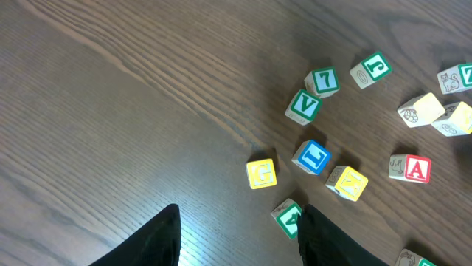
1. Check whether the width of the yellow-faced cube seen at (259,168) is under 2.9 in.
yes
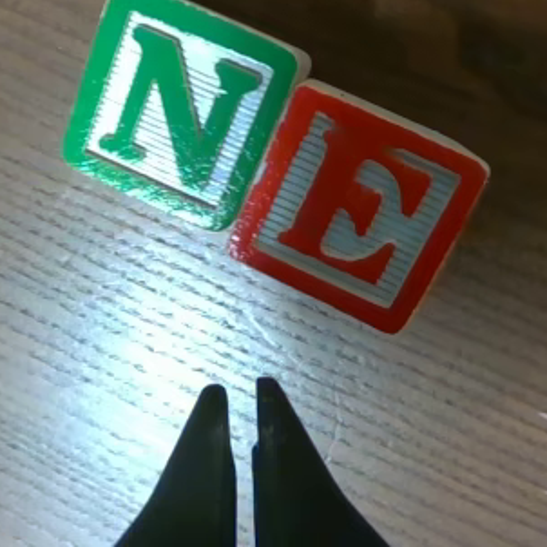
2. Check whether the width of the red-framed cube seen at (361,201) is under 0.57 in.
no
